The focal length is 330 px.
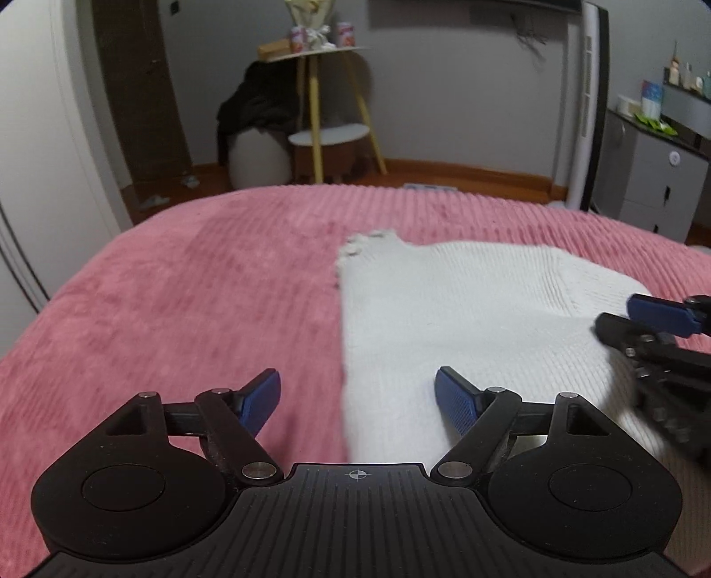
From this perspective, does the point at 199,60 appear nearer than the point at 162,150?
Yes

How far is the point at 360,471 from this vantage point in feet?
0.20

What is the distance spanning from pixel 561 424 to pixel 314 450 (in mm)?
144

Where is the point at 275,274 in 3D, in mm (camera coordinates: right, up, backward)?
(-74, 19, -298)

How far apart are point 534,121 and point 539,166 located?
0.791ft

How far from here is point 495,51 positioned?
1151 millimetres

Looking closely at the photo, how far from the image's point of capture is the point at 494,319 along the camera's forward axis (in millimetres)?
187

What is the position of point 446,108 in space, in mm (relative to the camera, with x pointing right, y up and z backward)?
(449, 934, -1435)

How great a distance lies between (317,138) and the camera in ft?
4.34

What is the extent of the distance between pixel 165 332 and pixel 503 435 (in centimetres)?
27.6

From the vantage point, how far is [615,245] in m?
0.28

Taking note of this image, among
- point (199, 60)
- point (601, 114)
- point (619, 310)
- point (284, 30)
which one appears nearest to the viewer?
point (619, 310)

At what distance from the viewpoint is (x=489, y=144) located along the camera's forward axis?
148.0cm

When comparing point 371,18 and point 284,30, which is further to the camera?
point 284,30

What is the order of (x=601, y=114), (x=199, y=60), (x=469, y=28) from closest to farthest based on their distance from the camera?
(x=601, y=114)
(x=469, y=28)
(x=199, y=60)

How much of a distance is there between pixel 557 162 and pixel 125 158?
10.813 ft

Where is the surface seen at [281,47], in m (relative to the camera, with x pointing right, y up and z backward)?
(-0.319, 1.041, -1.088)

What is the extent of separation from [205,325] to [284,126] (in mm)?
1503

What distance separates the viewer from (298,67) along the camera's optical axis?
1.32 m

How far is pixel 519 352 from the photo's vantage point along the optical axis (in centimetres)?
16.2

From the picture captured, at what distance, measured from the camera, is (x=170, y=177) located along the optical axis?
2273mm

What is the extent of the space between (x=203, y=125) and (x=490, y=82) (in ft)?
5.99

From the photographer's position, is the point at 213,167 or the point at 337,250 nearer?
the point at 337,250
